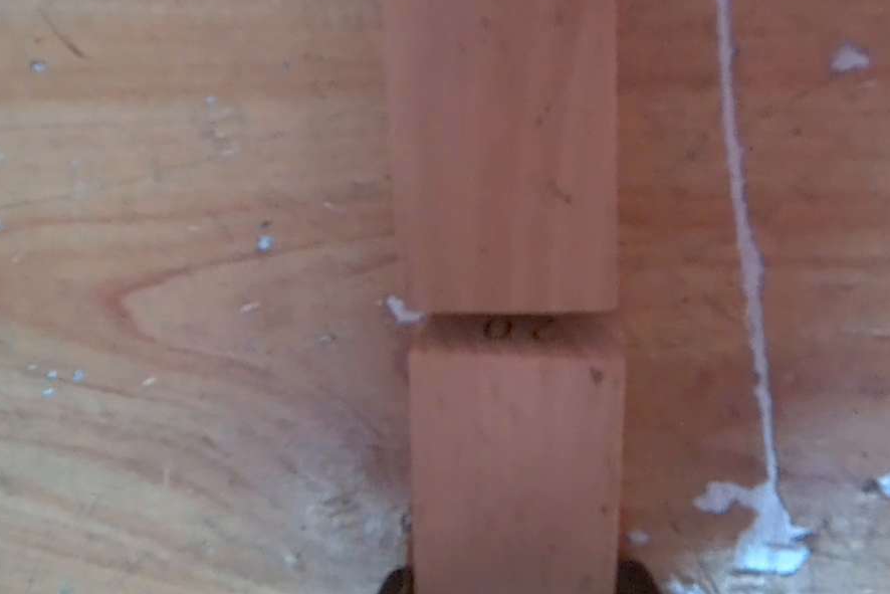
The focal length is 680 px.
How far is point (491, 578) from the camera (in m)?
0.084
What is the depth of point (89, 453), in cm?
10.1
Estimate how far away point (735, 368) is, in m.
0.089
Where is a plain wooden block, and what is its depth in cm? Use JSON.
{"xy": [516, 465], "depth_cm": 8.2}
